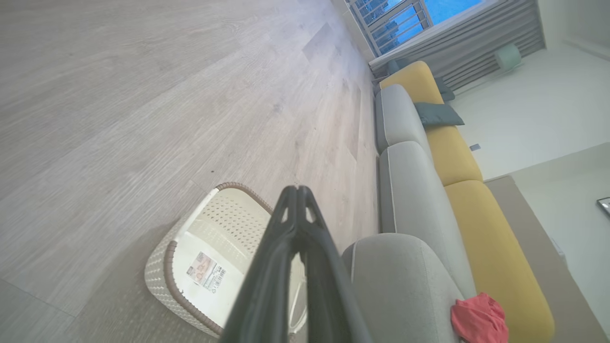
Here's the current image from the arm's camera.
<question>The spot at [363, 206] and the spot at [112, 227]: which of them is farther from the lens?
A: the spot at [112, 227] B: the spot at [363, 206]</question>
<answer>B</answer>
<question>Taking 0.3 meters as the threshold, is the spot at [202, 173] beyond it from the camera?
A: Yes B: No</question>
<answer>A</answer>
<question>Checking: how far is the spot at [308, 179] from my camera right now?
A: 1.0 meters B: 0.2 meters C: 0.5 meters D: 2.0 meters</question>
<answer>A</answer>
<question>Please report the distance between the lens and the spot at [480, 208].
A: 0.9 meters B: 1.7 meters C: 6.3 meters D: 3.3 meters</question>
<answer>B</answer>
<question>Any idea how far the spot at [112, 227] is from the spot at [308, 179]?
A: 0.7 meters B: 1.1 meters C: 0.3 meters D: 0.4 meters</question>
<answer>A</answer>
